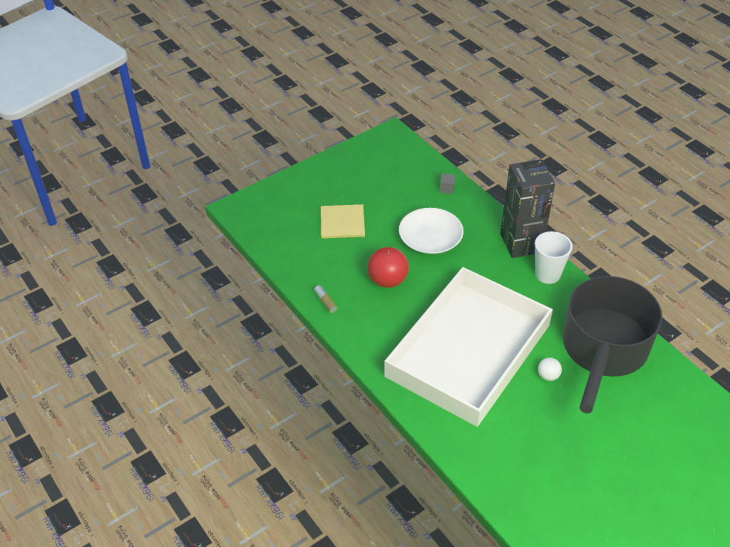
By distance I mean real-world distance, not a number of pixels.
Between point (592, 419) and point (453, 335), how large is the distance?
12.07 inches

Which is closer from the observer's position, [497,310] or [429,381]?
[429,381]

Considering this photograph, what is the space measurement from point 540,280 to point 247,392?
3.364 feet

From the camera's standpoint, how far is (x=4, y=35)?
9.859 feet

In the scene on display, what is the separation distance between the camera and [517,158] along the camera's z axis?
3281mm

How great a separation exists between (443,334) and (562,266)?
0.279 meters

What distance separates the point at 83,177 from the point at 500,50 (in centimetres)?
166.3

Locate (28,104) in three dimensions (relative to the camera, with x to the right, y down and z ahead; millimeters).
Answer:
(-982, -494, 2763)

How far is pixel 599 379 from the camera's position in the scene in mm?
1628

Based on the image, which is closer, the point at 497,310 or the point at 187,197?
the point at 497,310

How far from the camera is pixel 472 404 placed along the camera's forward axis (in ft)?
5.648

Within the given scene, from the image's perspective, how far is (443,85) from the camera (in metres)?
3.569

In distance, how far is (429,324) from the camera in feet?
6.069

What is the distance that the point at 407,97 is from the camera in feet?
11.550

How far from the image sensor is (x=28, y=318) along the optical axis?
9.227ft

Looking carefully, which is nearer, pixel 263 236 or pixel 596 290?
pixel 596 290

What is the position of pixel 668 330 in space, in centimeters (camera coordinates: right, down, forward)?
(88.4, 16.5, 276.1)
